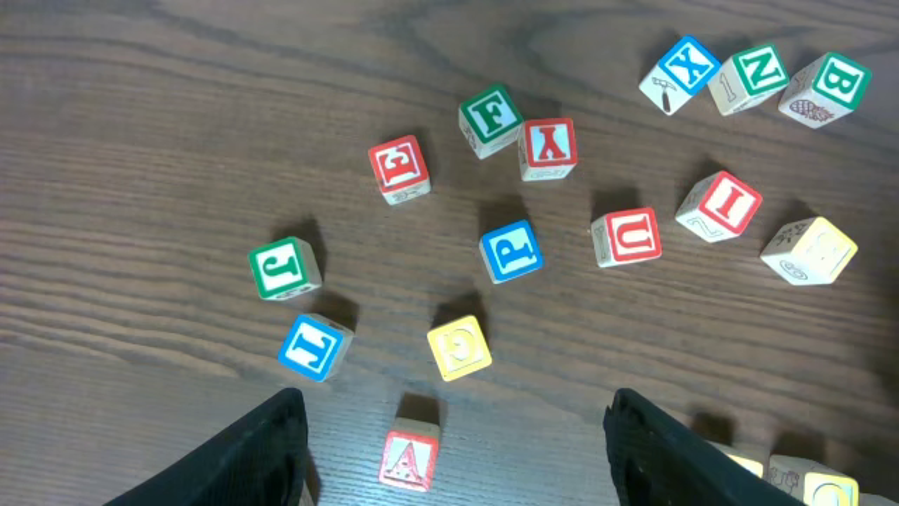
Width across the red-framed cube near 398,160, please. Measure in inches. 1.2 inches
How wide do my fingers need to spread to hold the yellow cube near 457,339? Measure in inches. 1.1 inches
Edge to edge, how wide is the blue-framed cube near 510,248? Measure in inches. 1.3 inches
